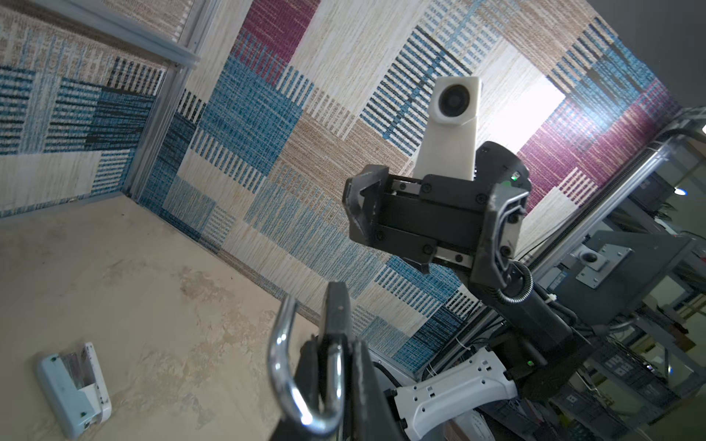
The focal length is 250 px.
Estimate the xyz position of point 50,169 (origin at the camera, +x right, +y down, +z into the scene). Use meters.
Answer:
(-0.567, -0.080, 0.485)

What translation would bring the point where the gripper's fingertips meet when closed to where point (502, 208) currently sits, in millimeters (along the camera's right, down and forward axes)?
(90, -53, 40)

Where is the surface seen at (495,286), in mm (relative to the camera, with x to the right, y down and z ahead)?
(104, 46, 164)

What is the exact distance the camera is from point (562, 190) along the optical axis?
0.623m

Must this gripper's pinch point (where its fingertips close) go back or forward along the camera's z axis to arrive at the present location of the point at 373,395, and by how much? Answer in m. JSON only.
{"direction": "back", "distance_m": 0.027}

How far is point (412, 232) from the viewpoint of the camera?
8.29 inches

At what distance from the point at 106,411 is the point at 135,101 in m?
0.568

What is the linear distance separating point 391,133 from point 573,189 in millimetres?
480

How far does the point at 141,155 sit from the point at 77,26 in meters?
0.312

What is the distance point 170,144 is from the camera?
0.667 metres

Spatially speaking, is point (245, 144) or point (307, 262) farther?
point (307, 262)

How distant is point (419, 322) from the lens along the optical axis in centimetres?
75.7

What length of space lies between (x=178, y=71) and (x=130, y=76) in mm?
98

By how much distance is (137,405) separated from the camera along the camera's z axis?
0.356 m

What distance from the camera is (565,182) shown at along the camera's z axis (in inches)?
24.27

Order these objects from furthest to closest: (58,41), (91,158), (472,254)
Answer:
(91,158) → (58,41) → (472,254)

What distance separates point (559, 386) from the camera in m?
0.374

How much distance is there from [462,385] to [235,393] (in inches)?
15.55

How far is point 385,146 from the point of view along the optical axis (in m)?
0.614

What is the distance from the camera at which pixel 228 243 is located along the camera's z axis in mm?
735

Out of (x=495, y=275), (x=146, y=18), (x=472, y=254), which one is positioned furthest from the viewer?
(x=146, y=18)

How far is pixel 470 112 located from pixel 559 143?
593 millimetres

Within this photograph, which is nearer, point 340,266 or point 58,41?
point 58,41

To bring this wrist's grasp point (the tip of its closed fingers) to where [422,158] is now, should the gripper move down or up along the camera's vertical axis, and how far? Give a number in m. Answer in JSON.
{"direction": "up", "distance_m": 0.096}

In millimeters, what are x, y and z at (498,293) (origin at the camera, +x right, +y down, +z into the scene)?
(194, 91, 299)

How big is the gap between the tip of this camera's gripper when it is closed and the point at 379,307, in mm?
702
